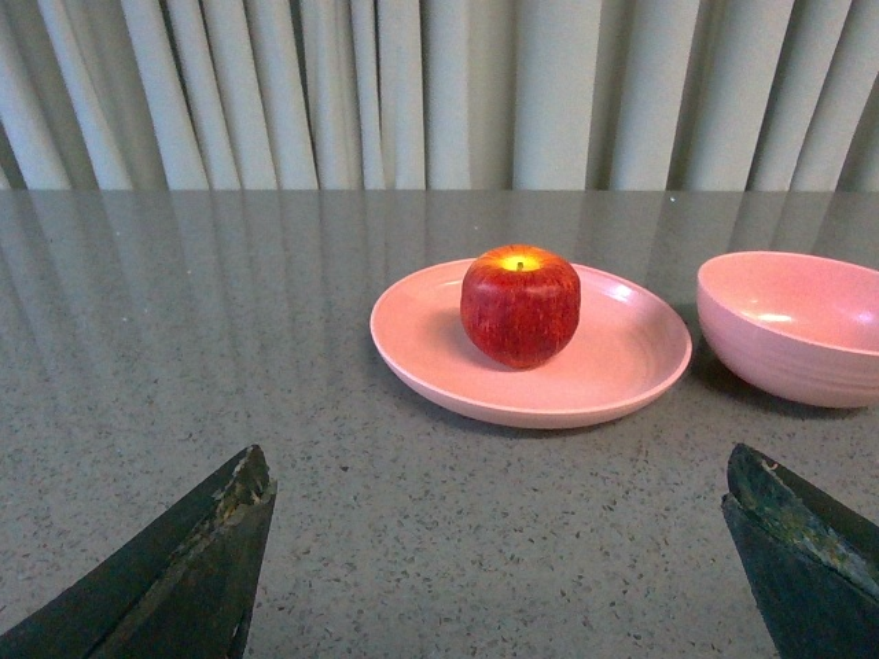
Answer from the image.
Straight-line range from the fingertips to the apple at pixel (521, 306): 8.0 inches.
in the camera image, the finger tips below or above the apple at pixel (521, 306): Below.
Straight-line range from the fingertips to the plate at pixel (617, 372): 9.8 inches.
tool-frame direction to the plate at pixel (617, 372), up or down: Down.
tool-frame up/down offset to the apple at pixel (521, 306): Down 2.6 inches.
